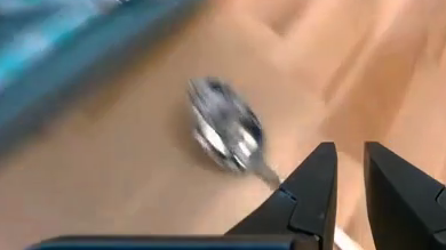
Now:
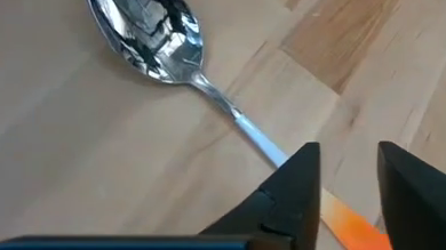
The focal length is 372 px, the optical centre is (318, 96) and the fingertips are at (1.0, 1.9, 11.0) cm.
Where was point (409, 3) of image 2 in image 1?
[418, 87]
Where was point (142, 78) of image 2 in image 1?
[220, 170]
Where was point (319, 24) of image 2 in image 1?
[348, 112]
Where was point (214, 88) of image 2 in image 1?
[271, 171]
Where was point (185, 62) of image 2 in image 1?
[252, 155]
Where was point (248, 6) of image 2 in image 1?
[293, 103]
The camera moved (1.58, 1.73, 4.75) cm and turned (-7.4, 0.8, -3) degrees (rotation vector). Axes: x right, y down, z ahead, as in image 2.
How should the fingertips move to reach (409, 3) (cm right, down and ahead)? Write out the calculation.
Same point in image 1: (418, 87)
Lens distortion: small
Corrected for the turn = (418, 87) rotated by (7.4, -0.8, 3) degrees = (415, 44)
Disparity in y = 44 - 3 = 41 px
Pixels from centre = 44 - 96 = -52 px
Depth = (focal length * move down - pixels from centre * move ahead) / disparity = (372 * 1.73 - (-52) * 4.75) / 41 = (643.56 - (-247)) / 41 = 890.56 / 41 = 21.7 cm
Right of the camera = (x - centre x) * depth / focal length = (409 - 318) * 21.7 / 372 = 5.3 cm
Down from the camera = (y - centre y) * depth / focal length = (3 - 96) * 21.7 / 372 = -5.4 cm
Offset = (right, down, depth) - fingertips = (5.3, -5.4, 21.7) - (1.0, 1.9, 11.0) = (4.3, -7.3, 10.7) cm
Between the fingers? no
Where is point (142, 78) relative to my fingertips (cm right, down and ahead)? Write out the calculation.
Same point in image 1: (220, 170)
Lens distortion: small
Corrected for the turn = (220, 170) rotated by (7.4, -0.8, 3) degrees = (214, 116)
Disparity in x = 214 - 142 = 72 px
Pixels from centre = 214 - 318 = -104 px
Depth = (focal length * move right - pixels from centre * move ahead) / disparity = (372 * 1.58 - (-104) * 4.75) / 72 = (587.76 - (-494)) / 72 = 1081.76 / 72 = 15.0 cm
Right of the camera = (x - centre x) * depth / focal length = (142 - 318) * 15.0 / 372 = -7.1 cm
Down from the camera = (y - centre y) * depth / focal length = (78 - 96) * 15.0 / 372 = -0.7 cm
Offset = (right, down, depth) - fingertips = (-7.1, -0.7, 15.0) - (1.0, 1.9, 11.0) = (-8.1, -2.6, 4.0) cm
Between the fingers? no
